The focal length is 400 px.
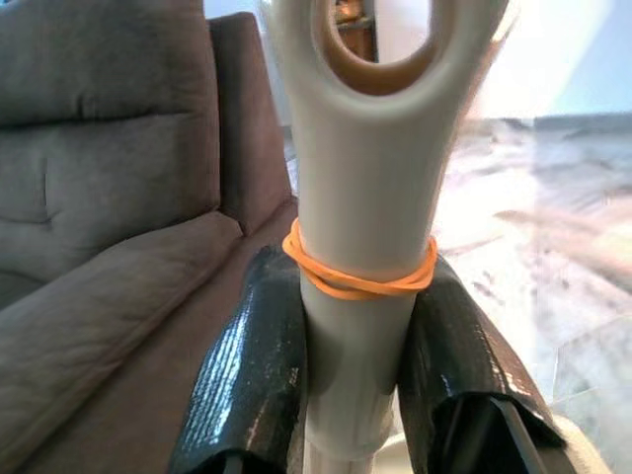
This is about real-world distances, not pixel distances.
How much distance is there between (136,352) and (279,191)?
450mm

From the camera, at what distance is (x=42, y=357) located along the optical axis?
453 mm

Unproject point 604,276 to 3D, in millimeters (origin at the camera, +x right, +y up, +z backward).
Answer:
(852, -121, -1184)

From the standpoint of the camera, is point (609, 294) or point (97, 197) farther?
point (609, 294)

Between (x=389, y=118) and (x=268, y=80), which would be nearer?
(x=389, y=118)

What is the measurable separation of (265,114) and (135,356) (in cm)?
51.1

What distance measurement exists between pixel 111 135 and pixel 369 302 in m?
0.805

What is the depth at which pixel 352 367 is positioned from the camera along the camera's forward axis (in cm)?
7.2

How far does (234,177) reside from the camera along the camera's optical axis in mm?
781

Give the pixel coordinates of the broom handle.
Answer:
(360, 207)

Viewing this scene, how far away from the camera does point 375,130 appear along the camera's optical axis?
0.074 m

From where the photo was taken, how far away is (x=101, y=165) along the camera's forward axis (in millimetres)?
746

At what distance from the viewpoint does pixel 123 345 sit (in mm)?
504

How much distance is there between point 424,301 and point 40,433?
1.650ft

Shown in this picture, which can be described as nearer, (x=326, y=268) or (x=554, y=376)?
(x=326, y=268)

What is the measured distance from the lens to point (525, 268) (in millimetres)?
1273

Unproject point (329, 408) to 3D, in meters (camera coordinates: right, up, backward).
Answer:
(0.002, -0.036, -0.082)

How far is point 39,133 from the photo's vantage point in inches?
31.36
